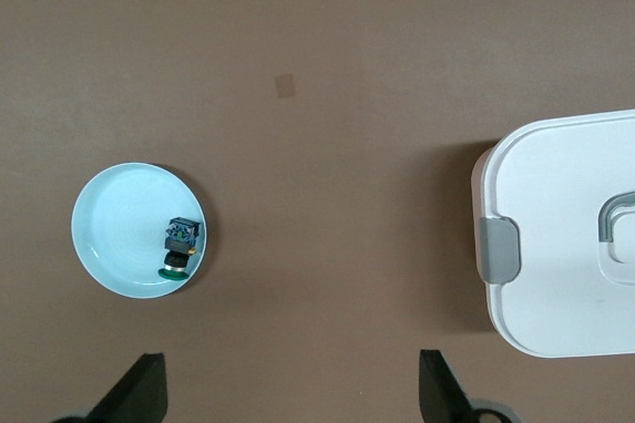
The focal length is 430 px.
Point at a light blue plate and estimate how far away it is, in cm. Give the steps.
Pixel: (125, 208)
Endpoints: (138, 163), (138, 297)
Size in the image = 297 − 163 = 134 px
Real size ≈ 18.4 cm
Distance from the camera = focal length × real size ÷ size in the image = 430 × 18.4 ÷ 134 = 59.0 cm
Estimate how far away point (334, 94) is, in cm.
55.5
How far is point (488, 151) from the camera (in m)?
0.506
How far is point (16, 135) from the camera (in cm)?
58.8
